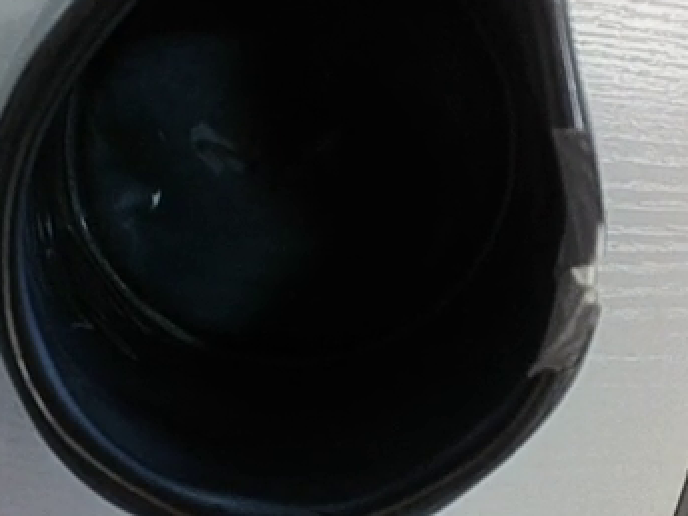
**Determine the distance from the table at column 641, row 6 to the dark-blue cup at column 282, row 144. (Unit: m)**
Approximately 0.092 meters

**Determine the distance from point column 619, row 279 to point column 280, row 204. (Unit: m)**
Approximately 0.087 meters

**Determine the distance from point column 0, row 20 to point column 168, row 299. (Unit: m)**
Approximately 0.073 meters

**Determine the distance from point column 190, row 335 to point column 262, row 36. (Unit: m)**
Approximately 0.058 meters

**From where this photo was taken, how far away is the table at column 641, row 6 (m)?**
Approximately 0.143 meters

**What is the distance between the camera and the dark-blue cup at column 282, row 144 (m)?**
Approximately 0.125 meters

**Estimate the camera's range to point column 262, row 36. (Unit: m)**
Approximately 0.119 meters

